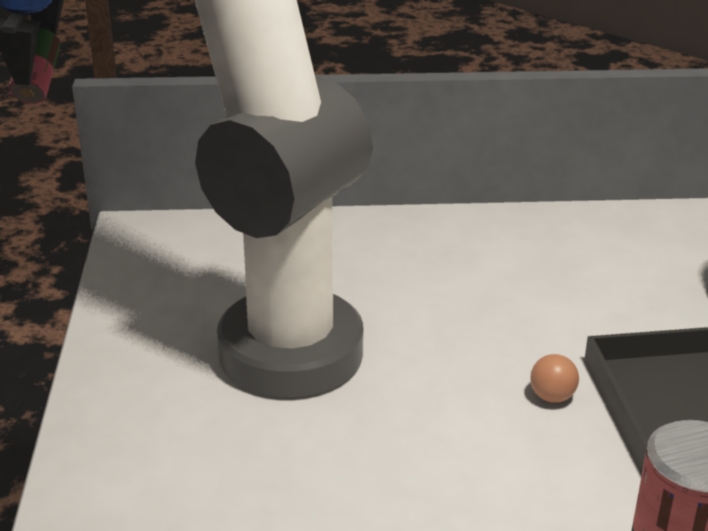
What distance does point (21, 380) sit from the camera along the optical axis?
218.6cm

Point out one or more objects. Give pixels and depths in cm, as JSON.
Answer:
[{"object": "battery", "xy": [39, 69], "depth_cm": 100.8}]

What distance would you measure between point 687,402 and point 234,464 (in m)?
0.38

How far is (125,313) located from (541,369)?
1.267 feet

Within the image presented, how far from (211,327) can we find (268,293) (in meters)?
0.13

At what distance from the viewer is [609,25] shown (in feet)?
12.37

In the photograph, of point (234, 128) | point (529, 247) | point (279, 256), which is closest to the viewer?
point (234, 128)

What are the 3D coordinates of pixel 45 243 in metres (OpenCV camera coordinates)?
(-0.708, -0.052, 2.619)

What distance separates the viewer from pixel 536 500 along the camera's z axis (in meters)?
0.85

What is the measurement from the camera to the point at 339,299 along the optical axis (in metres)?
1.01

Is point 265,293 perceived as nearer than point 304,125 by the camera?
No

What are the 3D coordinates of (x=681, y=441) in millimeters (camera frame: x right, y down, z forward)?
(206, 111, 720)

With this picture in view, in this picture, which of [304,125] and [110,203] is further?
[110,203]

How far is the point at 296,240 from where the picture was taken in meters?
0.90

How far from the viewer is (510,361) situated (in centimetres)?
99.4

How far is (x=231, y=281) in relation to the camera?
1.10 metres

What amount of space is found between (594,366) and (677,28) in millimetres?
2889

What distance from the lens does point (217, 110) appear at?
1.16 meters
